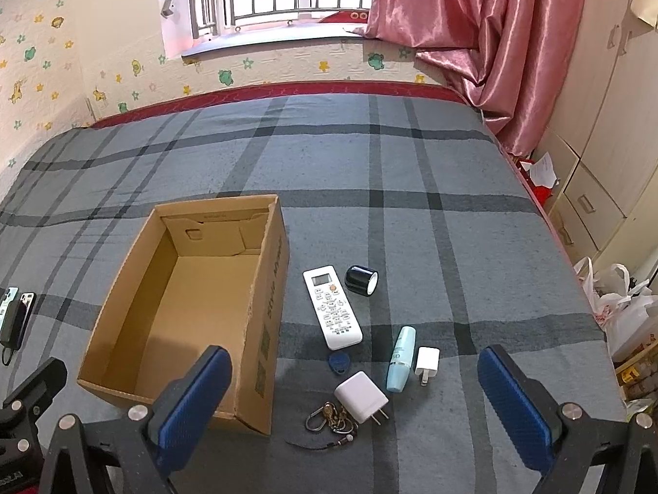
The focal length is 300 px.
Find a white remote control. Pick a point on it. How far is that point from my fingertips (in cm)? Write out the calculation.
Where the fingertips would meet: at (359, 343), depth ~ 12.9 cm
White remote control: at (339, 324), depth ~ 38.2 cm
Forward = object depth - fingertip depth = 38.2 - 12.9 = 25.3 cm
Right of the fingertips ~ -2.5 cm
Down from the fingertips ~ 4.5 cm
Distance = sqrt(forward**2 + right**2 + down**2) = sqrt(25.3**2 + (-2.5)**2 + 4.5**2) = 25.8 cm
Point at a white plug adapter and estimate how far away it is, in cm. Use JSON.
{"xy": [358, 392], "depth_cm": 31.7}
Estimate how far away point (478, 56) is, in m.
0.97
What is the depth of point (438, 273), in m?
0.46
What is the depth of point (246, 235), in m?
0.45
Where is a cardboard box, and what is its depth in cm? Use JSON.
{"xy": [201, 278], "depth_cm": 44.3}
